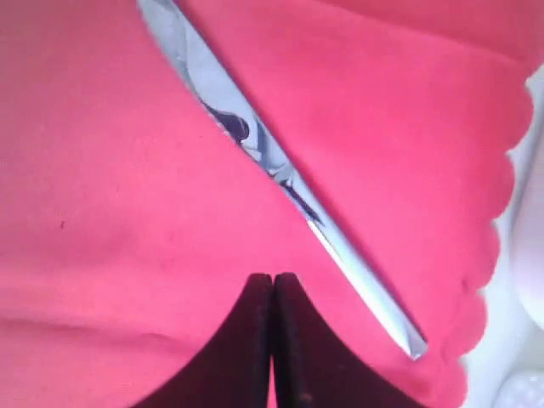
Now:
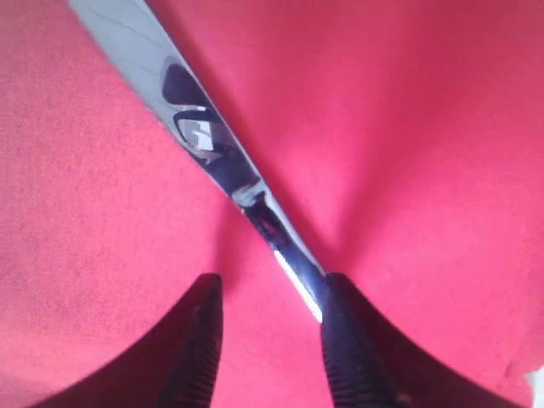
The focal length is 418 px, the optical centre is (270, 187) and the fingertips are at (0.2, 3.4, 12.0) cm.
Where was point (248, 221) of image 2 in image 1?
[287, 197]
